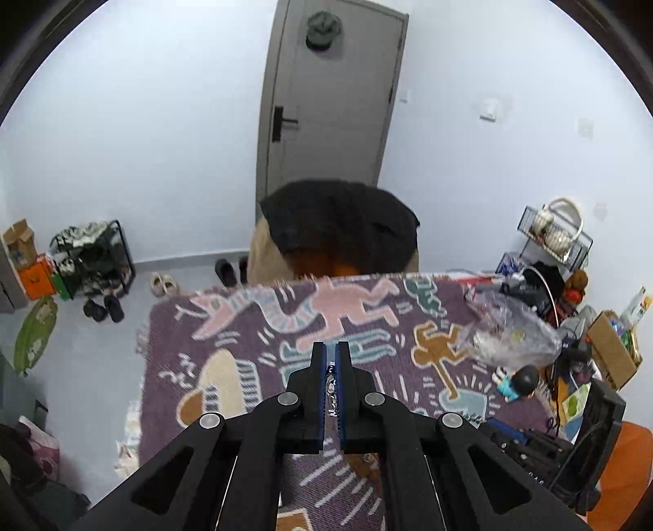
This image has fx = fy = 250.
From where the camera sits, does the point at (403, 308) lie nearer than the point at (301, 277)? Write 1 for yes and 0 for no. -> 1
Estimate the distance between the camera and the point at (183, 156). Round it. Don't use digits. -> one hundred twenty-one centimetres
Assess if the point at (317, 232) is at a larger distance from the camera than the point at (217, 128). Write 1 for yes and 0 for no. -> 0
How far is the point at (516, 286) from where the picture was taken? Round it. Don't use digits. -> fifty-four centimetres
